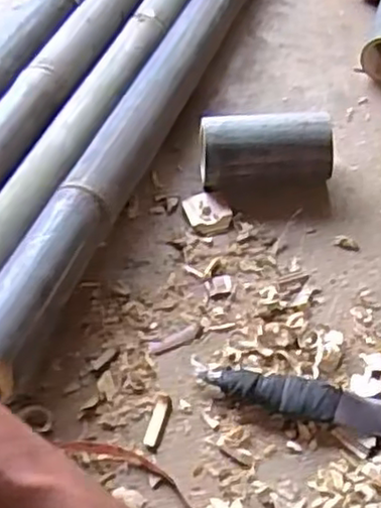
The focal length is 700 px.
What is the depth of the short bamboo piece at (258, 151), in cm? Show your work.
Edge pixels: (201, 154), (333, 147)
Real size ≈ 14.9 cm
Size in the image = sqrt((333 - 201)^2 + (154 - 147)^2) = 132 px
Depth = focal length * real size / size in the image = 700 * 14.9 / 132 = 79.0 cm
